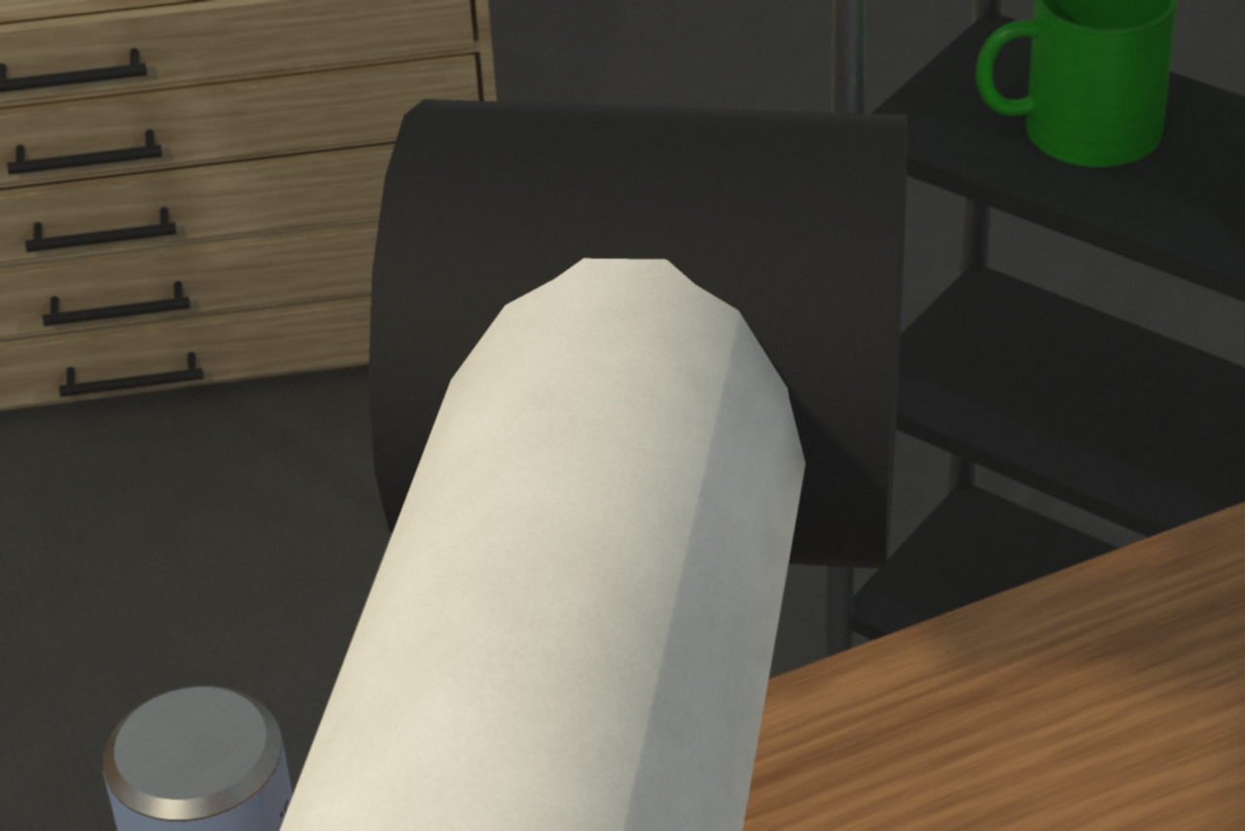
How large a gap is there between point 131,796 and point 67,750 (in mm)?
1488

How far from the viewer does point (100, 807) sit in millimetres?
2175

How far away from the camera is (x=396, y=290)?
1.593ft

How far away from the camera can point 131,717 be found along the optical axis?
801 mm

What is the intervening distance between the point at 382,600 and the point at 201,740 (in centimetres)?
38.7

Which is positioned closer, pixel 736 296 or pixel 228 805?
pixel 736 296

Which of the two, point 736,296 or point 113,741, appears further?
point 113,741

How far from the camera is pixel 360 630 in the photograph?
0.42 m

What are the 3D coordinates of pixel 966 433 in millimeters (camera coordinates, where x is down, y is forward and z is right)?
(12, 1810, 232)

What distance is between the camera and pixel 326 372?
2585 mm

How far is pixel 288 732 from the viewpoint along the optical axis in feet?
7.31

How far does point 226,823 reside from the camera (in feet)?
2.56

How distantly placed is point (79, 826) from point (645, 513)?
1.82 m

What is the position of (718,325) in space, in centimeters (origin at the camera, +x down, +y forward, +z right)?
(-1.6, 47.2, 1.7)

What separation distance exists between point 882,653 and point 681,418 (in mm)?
562

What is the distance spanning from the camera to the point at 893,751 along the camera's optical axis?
3.139 ft

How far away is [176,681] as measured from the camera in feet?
7.48

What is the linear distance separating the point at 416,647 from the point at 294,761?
1.84 meters

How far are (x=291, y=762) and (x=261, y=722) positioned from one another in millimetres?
1429

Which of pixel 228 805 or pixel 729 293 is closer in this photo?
pixel 729 293

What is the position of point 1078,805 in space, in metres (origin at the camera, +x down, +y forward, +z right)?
(0.136, 0.934, 0.159)
